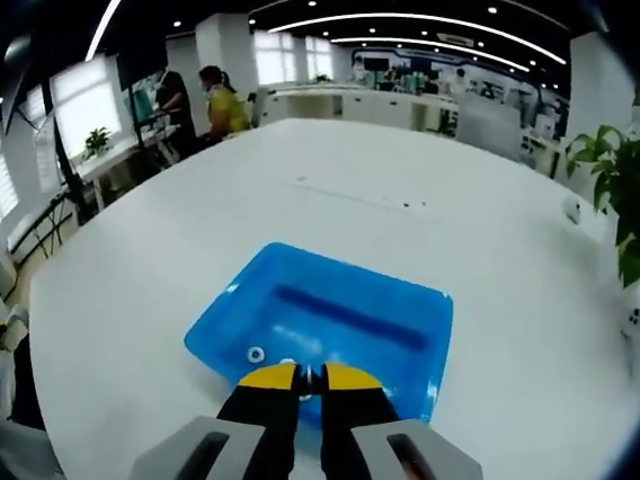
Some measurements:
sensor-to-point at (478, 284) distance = 23 cm
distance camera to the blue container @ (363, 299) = 20 cm
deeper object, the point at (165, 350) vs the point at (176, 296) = the point at (176, 296)
